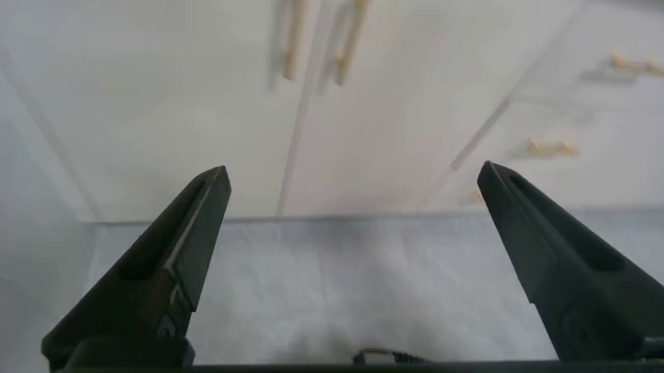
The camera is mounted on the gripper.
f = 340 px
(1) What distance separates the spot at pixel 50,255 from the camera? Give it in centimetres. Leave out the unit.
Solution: 60.9
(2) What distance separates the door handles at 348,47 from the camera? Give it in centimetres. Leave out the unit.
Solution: 48.8
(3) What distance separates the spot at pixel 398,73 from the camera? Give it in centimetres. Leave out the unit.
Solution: 55.1
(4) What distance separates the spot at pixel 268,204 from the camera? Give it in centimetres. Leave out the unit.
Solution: 81.3
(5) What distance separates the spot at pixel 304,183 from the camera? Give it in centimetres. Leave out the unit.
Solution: 77.0
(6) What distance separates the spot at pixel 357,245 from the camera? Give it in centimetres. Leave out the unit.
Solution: 100.7
